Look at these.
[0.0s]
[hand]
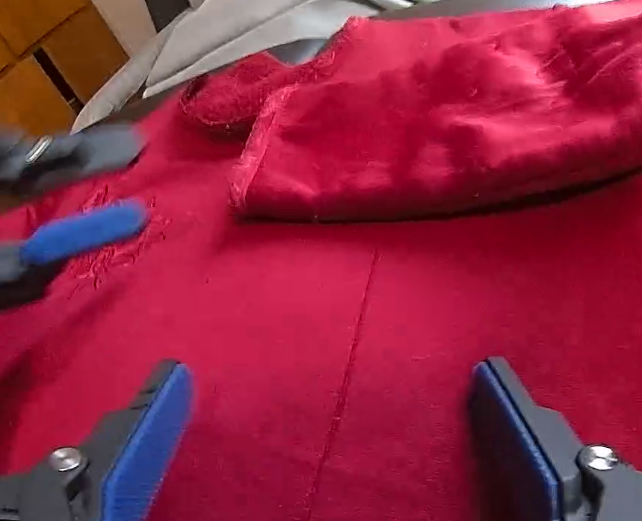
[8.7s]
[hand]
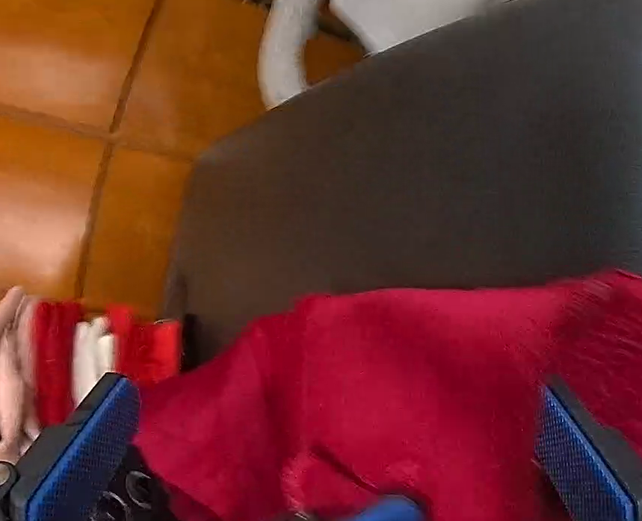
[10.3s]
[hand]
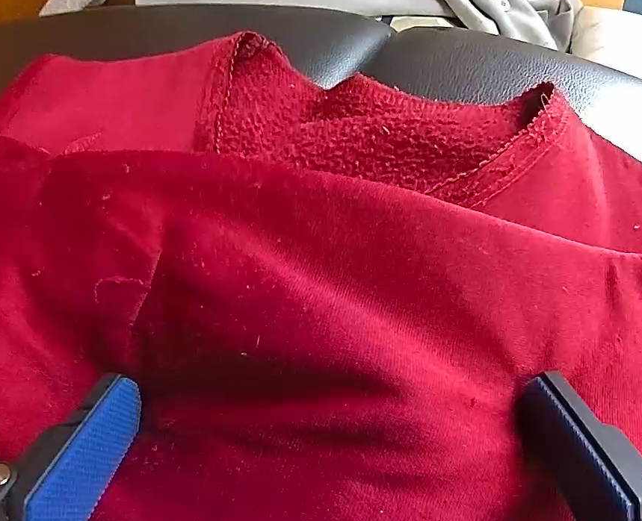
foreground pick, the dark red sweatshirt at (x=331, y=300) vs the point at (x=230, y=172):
The dark red sweatshirt at (x=331, y=300)
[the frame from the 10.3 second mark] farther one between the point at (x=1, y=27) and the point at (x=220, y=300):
The point at (x=1, y=27)
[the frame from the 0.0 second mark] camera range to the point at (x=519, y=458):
8.1 centimetres
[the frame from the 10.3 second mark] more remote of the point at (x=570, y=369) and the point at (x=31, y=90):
The point at (x=31, y=90)
